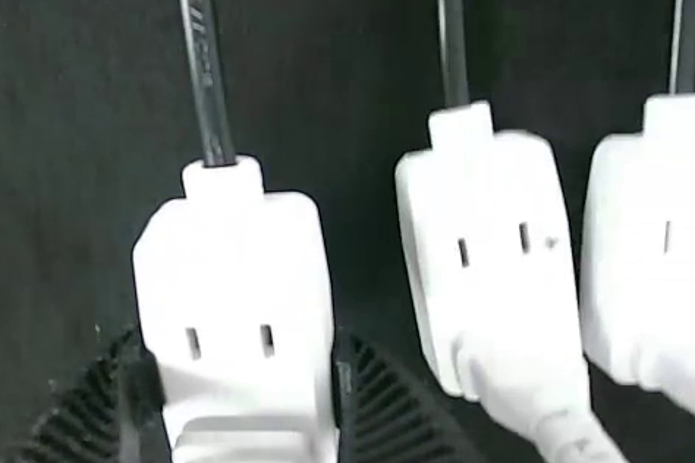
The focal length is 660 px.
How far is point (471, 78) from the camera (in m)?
0.14
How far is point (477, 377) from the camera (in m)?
0.13
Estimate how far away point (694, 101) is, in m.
0.13
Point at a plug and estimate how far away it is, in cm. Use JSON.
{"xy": [666, 279], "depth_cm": 12.9}
